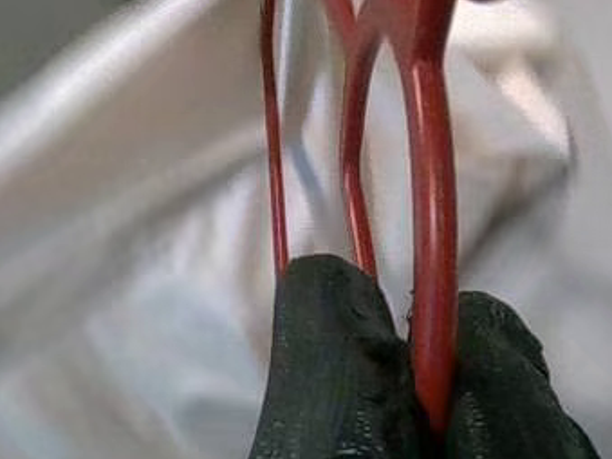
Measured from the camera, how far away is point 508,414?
65 mm

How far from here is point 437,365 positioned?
68 millimetres

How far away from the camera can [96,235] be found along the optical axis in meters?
0.23

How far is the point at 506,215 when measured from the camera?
0.870 ft

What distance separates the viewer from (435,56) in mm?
71

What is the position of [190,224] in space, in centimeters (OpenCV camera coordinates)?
(-3.7, -0.1, 23.4)

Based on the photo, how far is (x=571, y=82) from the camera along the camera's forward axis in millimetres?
281

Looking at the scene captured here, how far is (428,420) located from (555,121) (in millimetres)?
229

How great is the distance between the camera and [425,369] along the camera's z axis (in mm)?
68

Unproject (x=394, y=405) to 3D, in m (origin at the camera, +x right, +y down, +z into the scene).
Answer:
(0.008, 0.016, 0.065)

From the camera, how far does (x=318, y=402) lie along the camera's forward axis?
65mm

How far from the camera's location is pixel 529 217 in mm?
251

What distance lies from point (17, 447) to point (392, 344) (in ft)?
0.68

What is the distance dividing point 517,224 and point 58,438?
0.17 meters

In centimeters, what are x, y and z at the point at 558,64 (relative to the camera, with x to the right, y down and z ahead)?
(10.5, -6.8, 29.6)

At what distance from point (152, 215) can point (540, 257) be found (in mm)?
126
